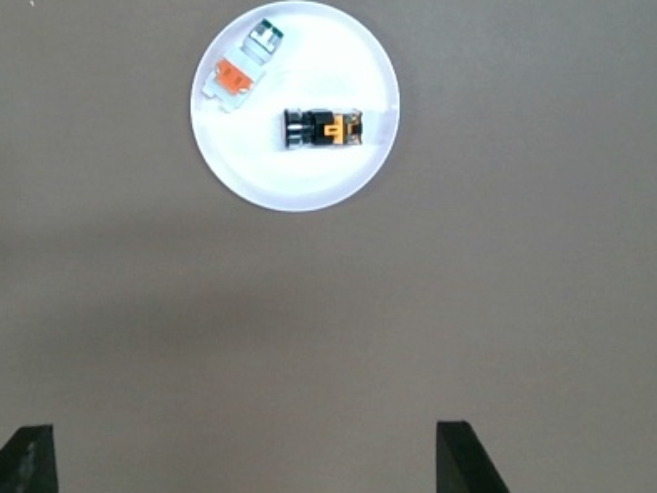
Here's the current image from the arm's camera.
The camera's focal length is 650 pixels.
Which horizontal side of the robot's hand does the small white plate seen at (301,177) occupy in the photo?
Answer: right
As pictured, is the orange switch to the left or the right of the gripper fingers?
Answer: right
